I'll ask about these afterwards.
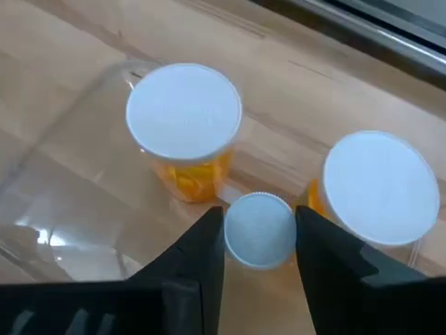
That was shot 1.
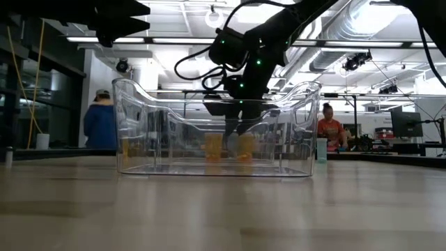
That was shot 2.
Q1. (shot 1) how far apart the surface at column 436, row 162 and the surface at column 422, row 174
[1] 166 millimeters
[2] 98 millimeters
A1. [2]

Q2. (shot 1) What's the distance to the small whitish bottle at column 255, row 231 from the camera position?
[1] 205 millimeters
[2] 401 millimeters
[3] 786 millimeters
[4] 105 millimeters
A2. [4]

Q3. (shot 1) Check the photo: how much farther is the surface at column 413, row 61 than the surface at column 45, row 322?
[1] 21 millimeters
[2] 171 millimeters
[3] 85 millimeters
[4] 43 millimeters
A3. [2]

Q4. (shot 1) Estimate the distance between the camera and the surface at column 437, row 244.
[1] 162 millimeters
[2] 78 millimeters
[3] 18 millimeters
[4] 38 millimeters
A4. [1]

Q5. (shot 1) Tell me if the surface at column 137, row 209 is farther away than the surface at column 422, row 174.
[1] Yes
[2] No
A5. [1]

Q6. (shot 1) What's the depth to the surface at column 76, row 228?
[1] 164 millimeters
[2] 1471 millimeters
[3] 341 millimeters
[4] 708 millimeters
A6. [1]

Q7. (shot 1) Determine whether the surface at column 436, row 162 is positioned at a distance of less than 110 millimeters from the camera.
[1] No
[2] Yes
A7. [1]

